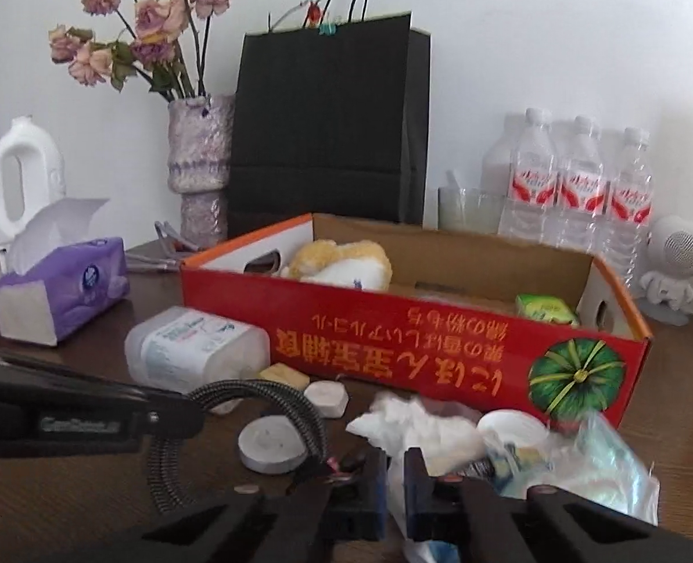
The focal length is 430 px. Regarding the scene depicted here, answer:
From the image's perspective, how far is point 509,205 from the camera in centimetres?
49.8

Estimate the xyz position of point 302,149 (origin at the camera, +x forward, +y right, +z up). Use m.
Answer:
(0.528, -0.057, 0.167)

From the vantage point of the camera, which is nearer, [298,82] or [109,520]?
[109,520]

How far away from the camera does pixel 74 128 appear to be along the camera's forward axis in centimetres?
86.8

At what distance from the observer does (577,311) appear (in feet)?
1.324

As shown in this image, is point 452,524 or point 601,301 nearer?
point 452,524

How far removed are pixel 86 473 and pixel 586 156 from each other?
0.567m

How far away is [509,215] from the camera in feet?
1.646

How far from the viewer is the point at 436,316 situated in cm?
24.3

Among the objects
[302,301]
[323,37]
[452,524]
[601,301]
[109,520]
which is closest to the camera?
[452,524]

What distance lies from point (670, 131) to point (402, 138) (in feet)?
1.152

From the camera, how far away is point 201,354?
0.792 ft

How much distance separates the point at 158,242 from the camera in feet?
2.245

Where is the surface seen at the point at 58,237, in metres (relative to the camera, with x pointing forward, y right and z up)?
(0.379, -0.302, 0.059)

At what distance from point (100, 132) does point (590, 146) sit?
3.105 feet

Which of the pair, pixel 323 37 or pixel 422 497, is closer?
pixel 422 497

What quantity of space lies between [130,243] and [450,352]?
2.746 ft

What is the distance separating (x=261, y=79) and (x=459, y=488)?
22.27 inches

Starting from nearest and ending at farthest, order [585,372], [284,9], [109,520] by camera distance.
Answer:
[109,520] < [585,372] < [284,9]

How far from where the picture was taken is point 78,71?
490 mm

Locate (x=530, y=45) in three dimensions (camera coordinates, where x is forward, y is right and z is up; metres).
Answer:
(0.470, 0.224, 0.321)

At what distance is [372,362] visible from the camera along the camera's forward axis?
27.1 centimetres

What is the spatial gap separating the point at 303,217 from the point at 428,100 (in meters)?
0.236
